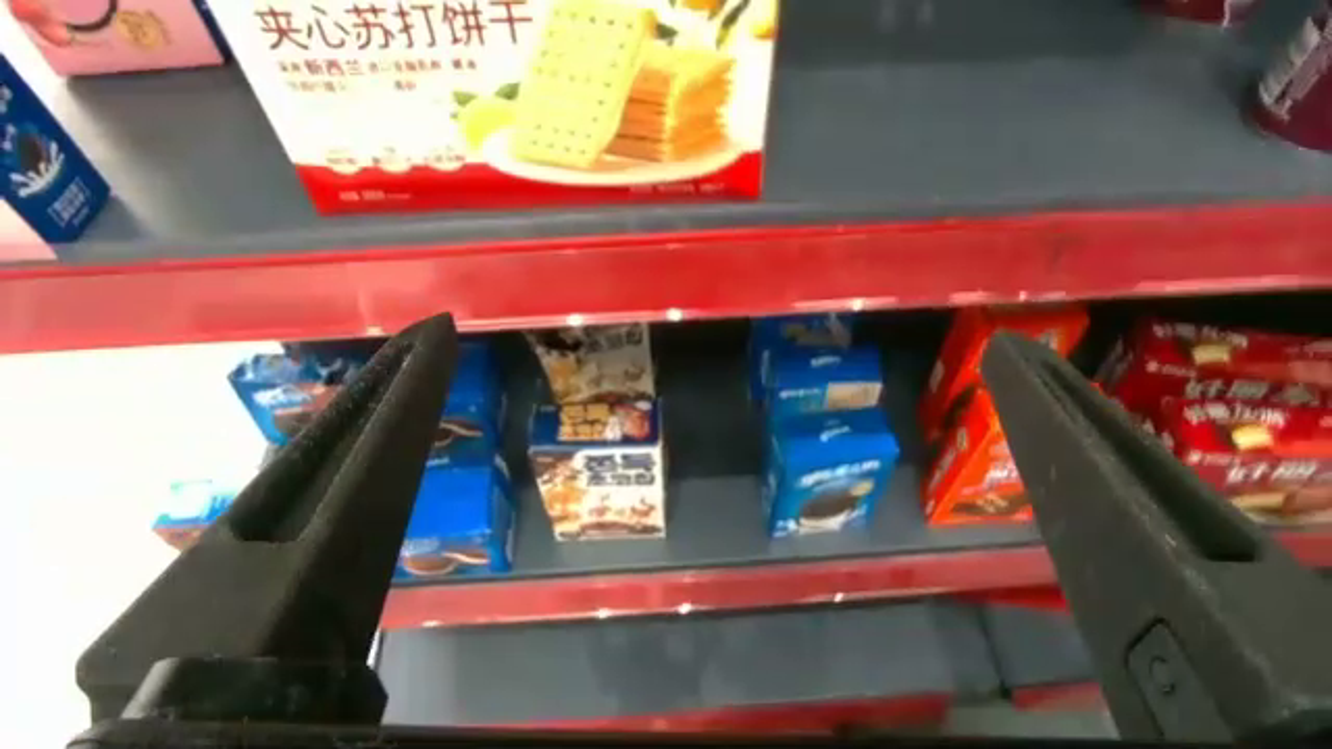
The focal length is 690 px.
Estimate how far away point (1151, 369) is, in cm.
63.8
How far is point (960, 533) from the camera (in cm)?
64.8
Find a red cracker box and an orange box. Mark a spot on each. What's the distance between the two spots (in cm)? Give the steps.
Red cracker box: pixel (446, 102), depth ≈ 27.6 cm
Orange box: pixel (972, 481), depth ≈ 59.5 cm
Gap in the image plane ≈ 40.9 cm
Depth gap = 59.5 - 27.6 = 31.9 cm
Distance = sqrt(gap in the image plane^2 + depth gap^2) = sqrt(40.9^2 + 31.9^2) = 51.9 cm
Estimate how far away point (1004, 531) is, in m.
0.649
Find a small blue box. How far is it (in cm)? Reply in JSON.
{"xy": [835, 450], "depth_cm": 56.4}
